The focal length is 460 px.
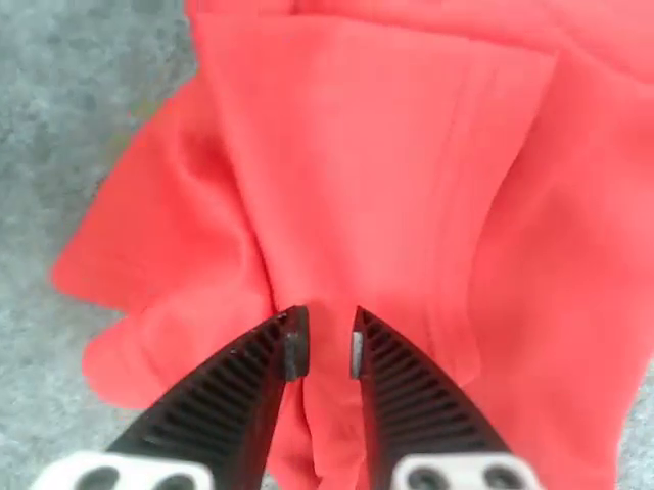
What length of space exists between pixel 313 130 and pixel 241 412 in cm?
7.1

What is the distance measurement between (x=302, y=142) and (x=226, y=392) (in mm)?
64

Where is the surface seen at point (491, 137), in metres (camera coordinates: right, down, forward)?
(0.043, -0.030, 0.127)

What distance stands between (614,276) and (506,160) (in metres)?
0.049

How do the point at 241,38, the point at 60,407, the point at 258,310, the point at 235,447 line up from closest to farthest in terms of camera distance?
the point at 235,447, the point at 241,38, the point at 258,310, the point at 60,407

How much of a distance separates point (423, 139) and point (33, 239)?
0.118 meters

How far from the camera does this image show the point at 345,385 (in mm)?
147

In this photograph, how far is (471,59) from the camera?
120 mm

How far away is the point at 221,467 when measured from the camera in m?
0.079

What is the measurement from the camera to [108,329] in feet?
0.479

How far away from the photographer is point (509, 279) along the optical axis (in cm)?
14.2

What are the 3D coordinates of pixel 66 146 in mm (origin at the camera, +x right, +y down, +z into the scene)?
(-74, -27, 128)

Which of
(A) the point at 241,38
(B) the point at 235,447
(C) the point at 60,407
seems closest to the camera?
(B) the point at 235,447

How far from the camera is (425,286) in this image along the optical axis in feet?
0.452

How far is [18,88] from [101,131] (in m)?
0.023

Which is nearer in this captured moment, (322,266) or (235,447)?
(235,447)

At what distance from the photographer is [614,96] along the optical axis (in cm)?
13.2

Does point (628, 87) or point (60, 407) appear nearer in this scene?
point (628, 87)

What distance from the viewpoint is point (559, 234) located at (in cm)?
13.7

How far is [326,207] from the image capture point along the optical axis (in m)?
0.127

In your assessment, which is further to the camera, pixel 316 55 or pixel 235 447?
pixel 316 55

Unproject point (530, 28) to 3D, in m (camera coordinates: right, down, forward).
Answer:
(0.053, -0.059, 0.125)
